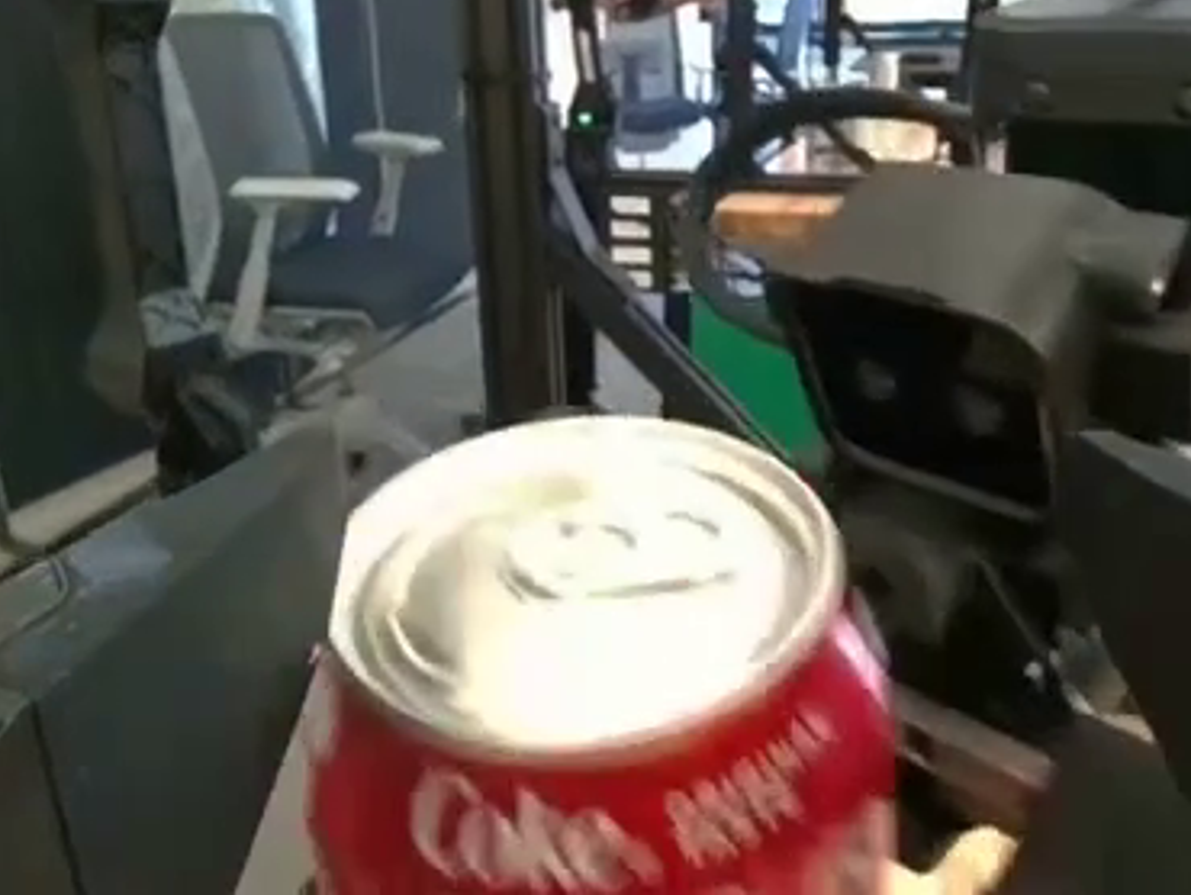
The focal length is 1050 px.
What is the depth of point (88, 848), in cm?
6.4
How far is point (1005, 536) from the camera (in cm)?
17.3
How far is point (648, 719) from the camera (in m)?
0.086
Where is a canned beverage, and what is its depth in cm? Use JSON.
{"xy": [613, 722], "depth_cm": 8.6}
